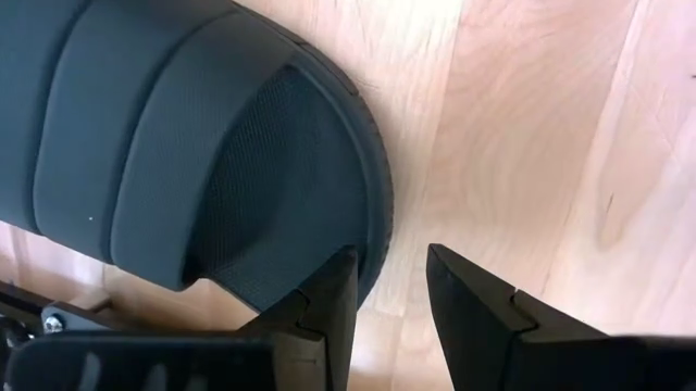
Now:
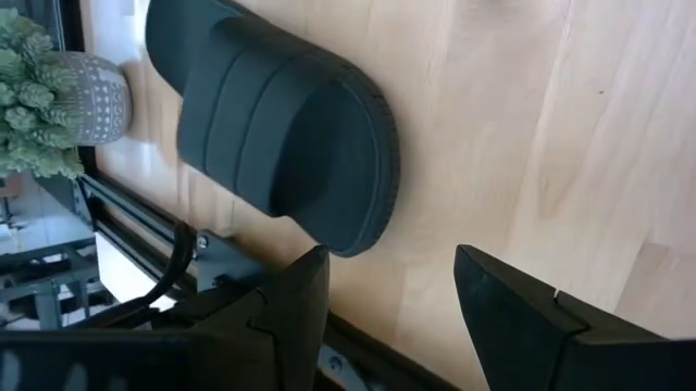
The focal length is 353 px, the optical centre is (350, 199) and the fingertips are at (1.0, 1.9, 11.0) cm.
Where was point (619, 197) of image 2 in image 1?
out of view
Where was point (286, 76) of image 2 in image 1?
[203, 54]
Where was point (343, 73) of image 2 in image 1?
[299, 53]
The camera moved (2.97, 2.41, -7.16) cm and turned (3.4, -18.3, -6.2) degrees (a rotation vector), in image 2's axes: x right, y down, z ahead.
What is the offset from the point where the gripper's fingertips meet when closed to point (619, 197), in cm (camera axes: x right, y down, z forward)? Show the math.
Same point in image 1: out of view, so can't triangulate
Depth by eye ~ 13.2 cm
Right of the camera = (x - centre x) * depth / focal length = (619 - 350) * 13.2 / 353 = 10.1 cm
Down from the camera = (y - centre y) * depth / focal length = (197 - 199) * 13.2 / 353 = -0.1 cm
Offset = (right, down, depth) - fingertips = (10.1, -0.1, 13.2) - (1.0, 1.9, 11.0) = (9.1, -2.0, 2.2) cm
Between the fingers? no
